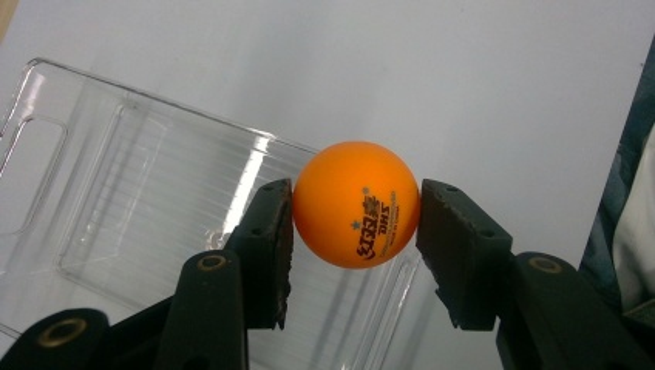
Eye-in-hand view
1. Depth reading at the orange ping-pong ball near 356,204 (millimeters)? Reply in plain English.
Close to 78 millimetres.
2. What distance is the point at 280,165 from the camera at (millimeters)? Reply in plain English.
The point at 280,165 sits about 262 millimetres away.
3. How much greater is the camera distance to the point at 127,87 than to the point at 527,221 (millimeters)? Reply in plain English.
43 millimetres.
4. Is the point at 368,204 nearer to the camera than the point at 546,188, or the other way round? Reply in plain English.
The point at 368,204 is closest.
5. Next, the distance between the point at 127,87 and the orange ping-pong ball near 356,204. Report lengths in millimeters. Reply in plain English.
About 282 millimetres apart.
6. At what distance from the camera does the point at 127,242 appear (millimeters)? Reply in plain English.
272 millimetres or so.
